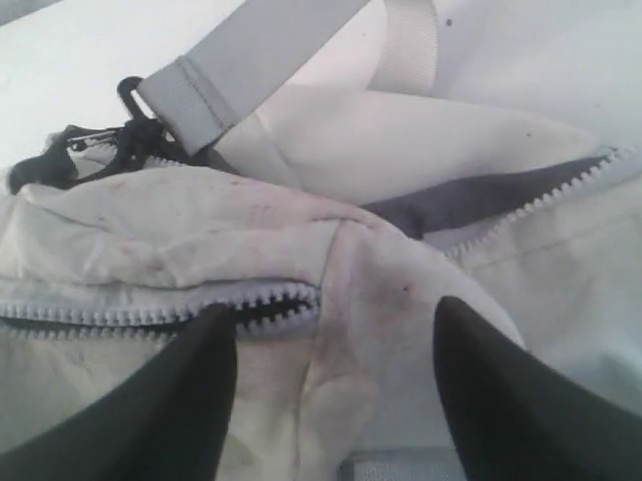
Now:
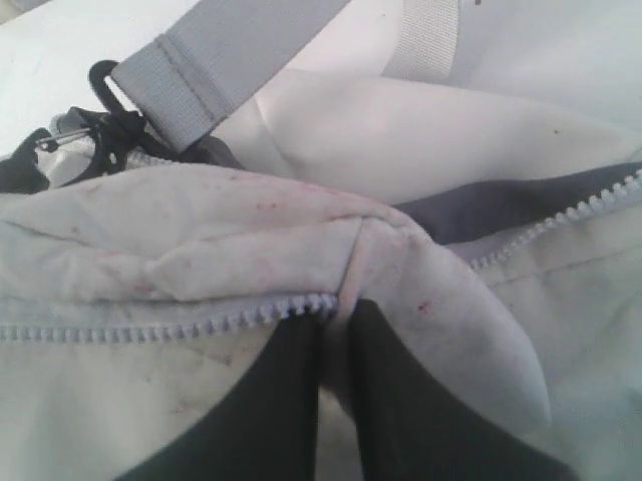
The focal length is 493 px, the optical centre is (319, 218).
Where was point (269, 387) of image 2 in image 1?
on the gripper
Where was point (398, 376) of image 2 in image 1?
on the gripper
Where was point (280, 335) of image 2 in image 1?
on the gripper
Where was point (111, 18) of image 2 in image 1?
[105, 30]
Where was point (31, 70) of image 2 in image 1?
[17, 79]
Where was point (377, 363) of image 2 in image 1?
on the gripper
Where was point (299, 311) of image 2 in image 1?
on the gripper
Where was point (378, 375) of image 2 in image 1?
on the gripper
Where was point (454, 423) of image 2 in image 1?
on the gripper
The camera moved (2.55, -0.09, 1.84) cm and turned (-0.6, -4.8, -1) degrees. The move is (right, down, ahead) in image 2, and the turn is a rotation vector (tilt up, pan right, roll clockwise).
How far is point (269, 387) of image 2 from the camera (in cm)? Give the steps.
In image 1: it moves with the camera, so can't triangulate
Depth ~ 8.1 cm
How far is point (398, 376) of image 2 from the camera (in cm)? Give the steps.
In image 1: it moves with the camera, so can't triangulate
Depth ~ 8.3 cm
